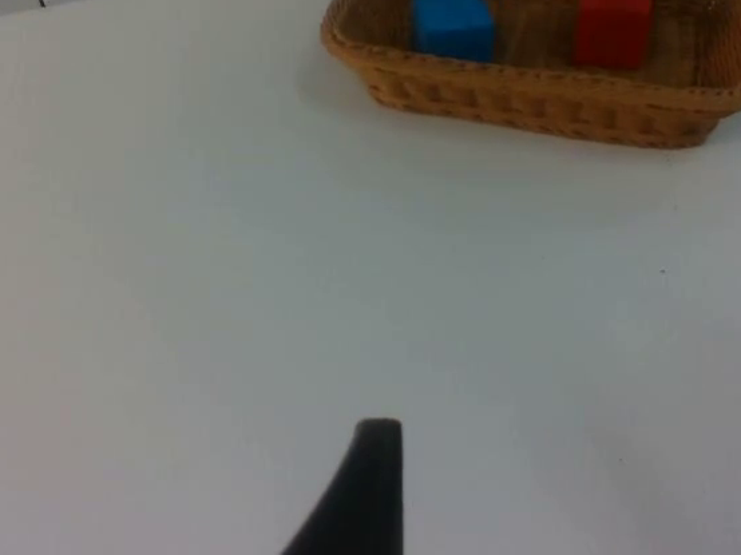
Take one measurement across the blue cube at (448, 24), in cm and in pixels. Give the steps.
Real span: about 5.5 cm
Edges: (413, 24), (494, 24)
Span in the image = 494 - 413 = 81 px
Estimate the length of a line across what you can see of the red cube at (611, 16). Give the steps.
Real span: about 4.7 cm
Edges: (580, 13), (650, 21)
Span in the image = sqrt((650 - 580)^2 + (21 - 13)^2) = 70 px
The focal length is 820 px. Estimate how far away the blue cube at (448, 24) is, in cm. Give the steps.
Depth = focal length * real span / span in the image = 820 * 5.5 / 81 = 55.7 cm
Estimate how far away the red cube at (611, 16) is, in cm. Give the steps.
Depth = focal length * real span / span in the image = 820 * 4.7 / 70 = 55.1 cm
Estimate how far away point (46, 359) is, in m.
0.473
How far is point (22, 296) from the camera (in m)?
0.504
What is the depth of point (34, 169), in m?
0.578
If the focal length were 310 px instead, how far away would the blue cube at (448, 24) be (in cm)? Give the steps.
Depth = focal length * real span / span in the image = 310 * 5.5 / 81 = 21.0 cm
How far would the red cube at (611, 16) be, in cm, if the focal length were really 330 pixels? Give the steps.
Depth = focal length * real span / span in the image = 330 * 4.7 / 70 = 22.2 cm
